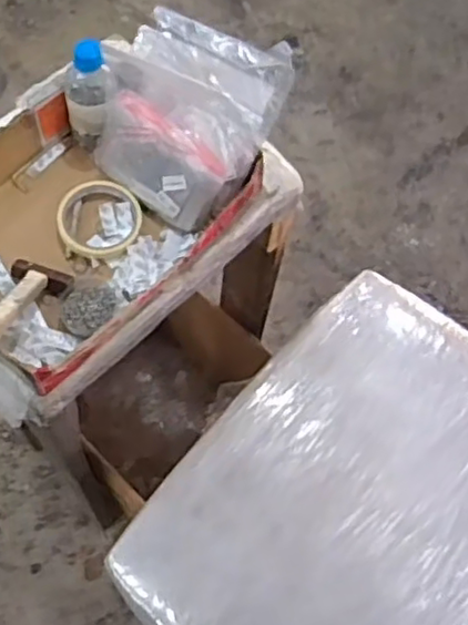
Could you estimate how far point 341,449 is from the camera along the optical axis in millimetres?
834

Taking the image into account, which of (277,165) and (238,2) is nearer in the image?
(277,165)

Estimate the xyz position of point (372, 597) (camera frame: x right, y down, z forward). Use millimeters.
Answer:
(139, 291, 758)

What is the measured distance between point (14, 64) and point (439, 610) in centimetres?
176.8

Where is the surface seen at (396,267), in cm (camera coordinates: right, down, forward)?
(38.7, -11.1, 173.8)

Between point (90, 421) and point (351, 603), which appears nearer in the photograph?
point (351, 603)

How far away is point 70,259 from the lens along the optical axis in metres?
0.741

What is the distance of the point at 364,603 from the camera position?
754mm

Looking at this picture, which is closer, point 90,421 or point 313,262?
point 90,421

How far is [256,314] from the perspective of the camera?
113.7 cm

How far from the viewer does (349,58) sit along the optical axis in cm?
208.3

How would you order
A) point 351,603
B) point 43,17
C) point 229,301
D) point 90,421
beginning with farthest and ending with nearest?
point 43,17 > point 90,421 > point 229,301 > point 351,603

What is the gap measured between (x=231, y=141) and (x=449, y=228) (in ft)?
3.995

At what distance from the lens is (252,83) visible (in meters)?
0.734

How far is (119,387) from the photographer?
1.403 meters

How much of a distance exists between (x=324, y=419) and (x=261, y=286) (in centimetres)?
28.3

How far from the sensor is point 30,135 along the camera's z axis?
779 millimetres

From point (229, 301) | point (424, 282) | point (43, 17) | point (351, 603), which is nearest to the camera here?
point (351, 603)

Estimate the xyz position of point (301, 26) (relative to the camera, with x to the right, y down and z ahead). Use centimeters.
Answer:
(20.2, -86.9, 211.7)

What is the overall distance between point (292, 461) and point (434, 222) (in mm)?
1192

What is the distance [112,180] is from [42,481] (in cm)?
85.2

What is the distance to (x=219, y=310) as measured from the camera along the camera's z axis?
1201mm

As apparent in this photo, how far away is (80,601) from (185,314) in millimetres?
588
